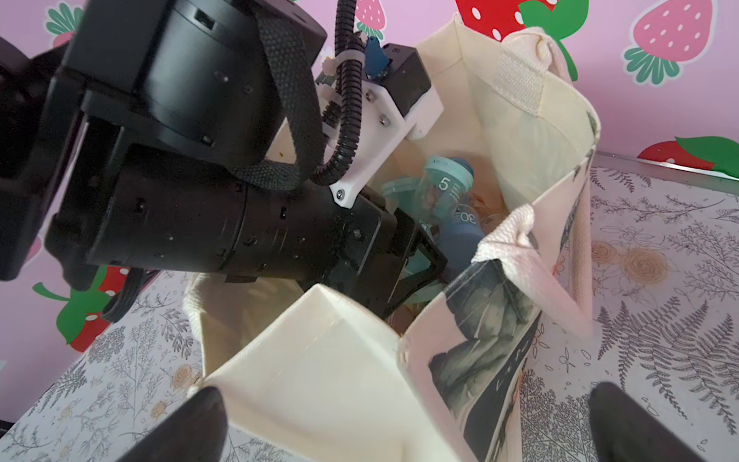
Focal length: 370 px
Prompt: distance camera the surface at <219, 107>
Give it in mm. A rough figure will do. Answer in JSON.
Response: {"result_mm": 120}

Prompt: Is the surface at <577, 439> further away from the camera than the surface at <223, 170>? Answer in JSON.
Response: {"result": true}

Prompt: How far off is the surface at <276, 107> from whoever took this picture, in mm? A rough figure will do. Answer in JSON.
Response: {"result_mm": 134}

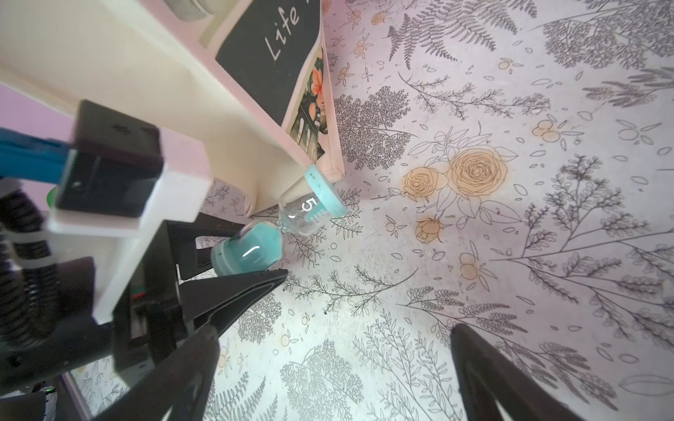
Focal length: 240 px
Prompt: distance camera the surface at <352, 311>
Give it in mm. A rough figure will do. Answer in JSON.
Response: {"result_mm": 197}

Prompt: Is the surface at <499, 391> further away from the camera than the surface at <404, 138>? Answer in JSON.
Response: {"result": false}

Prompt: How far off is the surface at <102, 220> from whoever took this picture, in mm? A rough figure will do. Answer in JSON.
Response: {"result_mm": 84}

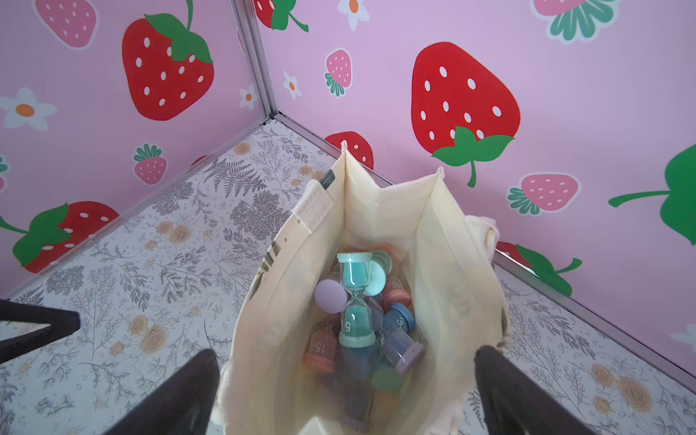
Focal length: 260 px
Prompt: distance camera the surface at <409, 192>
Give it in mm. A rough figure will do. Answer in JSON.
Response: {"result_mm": 258}

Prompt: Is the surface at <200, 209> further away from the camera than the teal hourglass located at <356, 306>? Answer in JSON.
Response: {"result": true}

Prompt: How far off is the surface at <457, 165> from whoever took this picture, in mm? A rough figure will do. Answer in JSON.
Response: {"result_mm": 465}

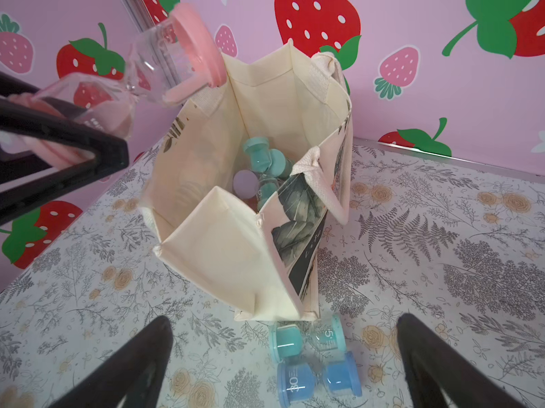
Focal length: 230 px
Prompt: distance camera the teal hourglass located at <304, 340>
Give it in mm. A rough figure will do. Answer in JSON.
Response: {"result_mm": 336}

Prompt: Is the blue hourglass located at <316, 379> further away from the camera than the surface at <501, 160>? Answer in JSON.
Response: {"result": false}

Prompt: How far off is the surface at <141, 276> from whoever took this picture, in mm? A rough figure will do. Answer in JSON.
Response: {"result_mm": 458}

